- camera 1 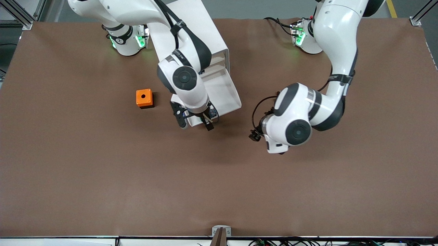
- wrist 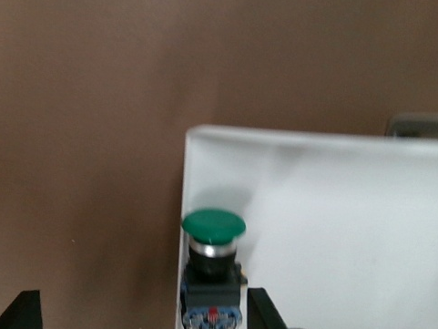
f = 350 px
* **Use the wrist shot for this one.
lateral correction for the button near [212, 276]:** 0.041 m to the right
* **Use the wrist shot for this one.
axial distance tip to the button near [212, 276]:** 0.065 m
